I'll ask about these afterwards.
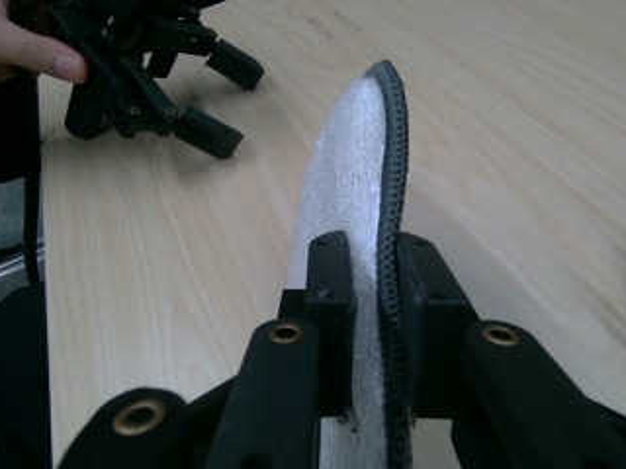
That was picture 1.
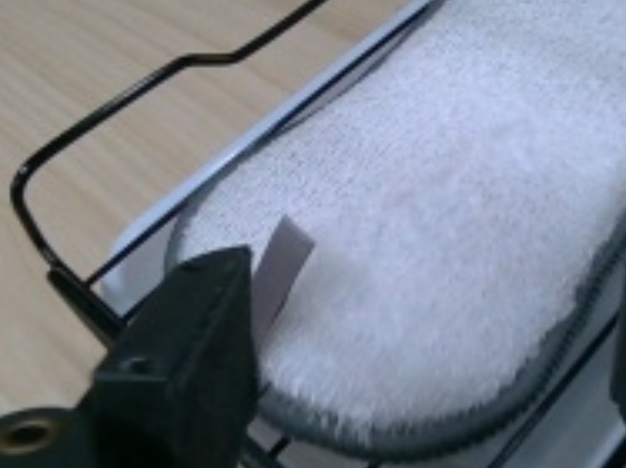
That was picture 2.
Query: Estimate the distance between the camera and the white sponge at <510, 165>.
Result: 158 mm from the camera.
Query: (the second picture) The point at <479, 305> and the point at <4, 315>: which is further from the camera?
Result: The point at <4, 315>, by depth.
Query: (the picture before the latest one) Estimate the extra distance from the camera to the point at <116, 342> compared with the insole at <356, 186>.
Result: Something like 106 mm.
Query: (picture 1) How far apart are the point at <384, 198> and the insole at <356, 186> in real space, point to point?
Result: 18 mm or so.
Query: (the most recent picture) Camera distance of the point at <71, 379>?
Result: The camera is 207 mm from the point at <71, 379>.
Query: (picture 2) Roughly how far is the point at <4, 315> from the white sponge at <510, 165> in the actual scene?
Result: Around 157 mm.
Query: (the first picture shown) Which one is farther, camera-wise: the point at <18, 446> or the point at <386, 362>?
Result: That would be the point at <18, 446>.
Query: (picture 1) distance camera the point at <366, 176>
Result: 114 mm.
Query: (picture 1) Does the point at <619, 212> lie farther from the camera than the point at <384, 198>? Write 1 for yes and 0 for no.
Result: 1
